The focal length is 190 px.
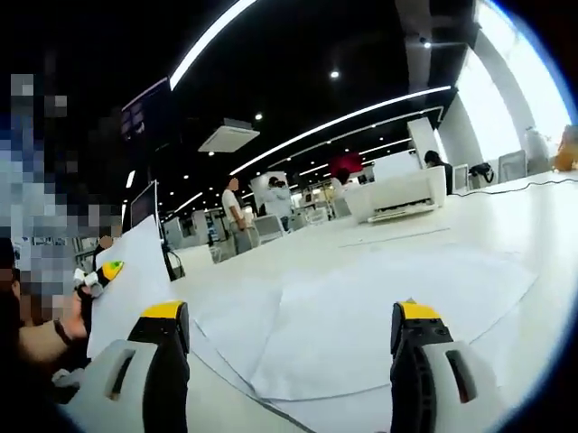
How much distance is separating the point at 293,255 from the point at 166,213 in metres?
5.621

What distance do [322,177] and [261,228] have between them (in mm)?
3098

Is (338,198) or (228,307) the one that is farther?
(338,198)

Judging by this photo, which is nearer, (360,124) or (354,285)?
(354,285)

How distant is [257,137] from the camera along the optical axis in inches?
156.99

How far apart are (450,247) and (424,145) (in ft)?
18.327

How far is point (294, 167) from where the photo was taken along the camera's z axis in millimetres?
5538

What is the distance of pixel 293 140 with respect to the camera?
431.1cm

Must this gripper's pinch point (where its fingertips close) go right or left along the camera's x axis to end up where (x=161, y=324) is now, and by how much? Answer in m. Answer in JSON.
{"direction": "left", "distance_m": 0.075}

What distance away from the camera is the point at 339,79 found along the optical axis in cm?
255.5

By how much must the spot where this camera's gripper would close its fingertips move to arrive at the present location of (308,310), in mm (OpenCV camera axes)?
(11, 53, 78)

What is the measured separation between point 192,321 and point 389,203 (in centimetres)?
72.1

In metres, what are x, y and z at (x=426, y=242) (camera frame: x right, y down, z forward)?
(0.258, 0.043, 0.289)

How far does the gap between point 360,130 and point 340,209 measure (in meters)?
3.327

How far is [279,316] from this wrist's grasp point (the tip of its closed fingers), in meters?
0.104

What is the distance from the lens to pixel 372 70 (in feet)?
7.564

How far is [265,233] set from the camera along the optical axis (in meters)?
2.928

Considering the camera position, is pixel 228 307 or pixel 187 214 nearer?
pixel 228 307

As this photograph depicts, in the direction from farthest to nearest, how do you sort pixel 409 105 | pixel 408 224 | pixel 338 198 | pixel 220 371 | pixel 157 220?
pixel 409 105 > pixel 338 198 > pixel 157 220 > pixel 408 224 > pixel 220 371

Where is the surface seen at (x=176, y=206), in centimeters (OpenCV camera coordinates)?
(-331.8, -38.5, 487.2)

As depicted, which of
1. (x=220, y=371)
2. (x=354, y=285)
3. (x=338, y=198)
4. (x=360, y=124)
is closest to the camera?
(x=220, y=371)

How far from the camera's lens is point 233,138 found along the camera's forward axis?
3.178 metres

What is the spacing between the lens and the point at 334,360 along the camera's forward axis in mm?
113

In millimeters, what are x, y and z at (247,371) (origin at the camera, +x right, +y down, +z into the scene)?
(-36, 127, 118)

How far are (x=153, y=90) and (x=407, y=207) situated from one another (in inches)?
45.79

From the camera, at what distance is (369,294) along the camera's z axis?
19.9 cm

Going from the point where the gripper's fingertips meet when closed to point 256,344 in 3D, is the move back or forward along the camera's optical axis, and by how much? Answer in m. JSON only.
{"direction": "forward", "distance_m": 0.031}
